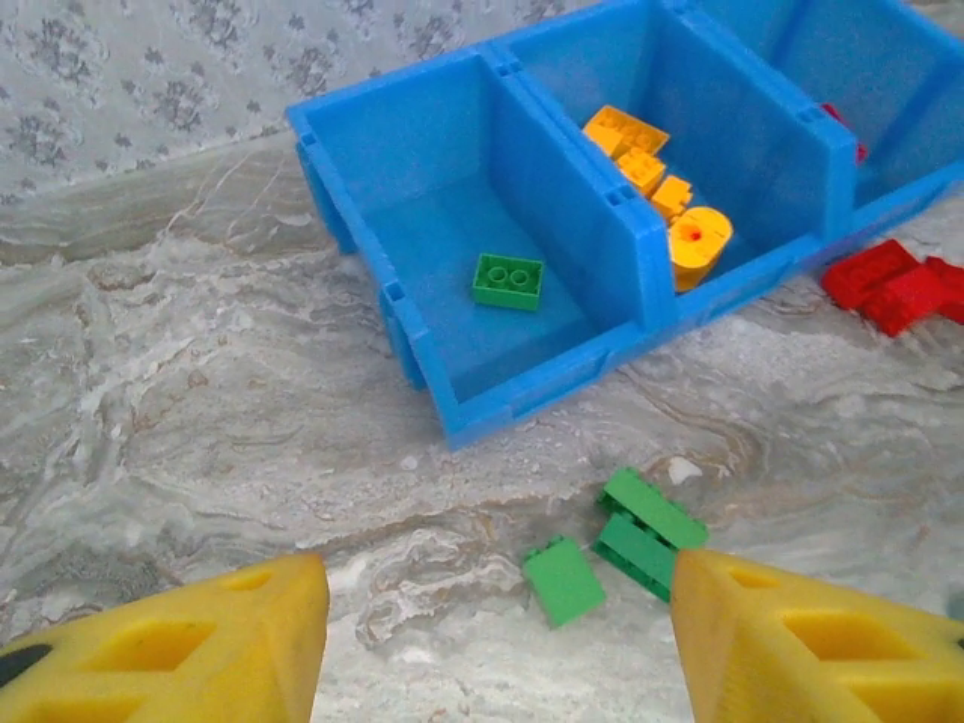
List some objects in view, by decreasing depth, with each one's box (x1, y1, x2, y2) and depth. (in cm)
yellow toy brick: [586, 105, 670, 155], 50.5 cm
yellow toy brick: [584, 125, 624, 158], 48.5 cm
blue plastic bin: [288, 0, 964, 447], 47.8 cm
yellow toy brick: [651, 175, 693, 223], 45.9 cm
yellow toy brick: [616, 148, 666, 196], 45.8 cm
yellow toy brick: [669, 206, 734, 292], 44.0 cm
red toy brick: [821, 238, 920, 310], 43.6 cm
green toy brick: [473, 253, 544, 312], 43.1 cm
red toy brick: [860, 264, 949, 337], 41.8 cm
green toy brick: [596, 468, 709, 550], 35.0 cm
green toy brick: [593, 512, 676, 604], 33.3 cm
green toy brick: [523, 536, 606, 627], 32.6 cm

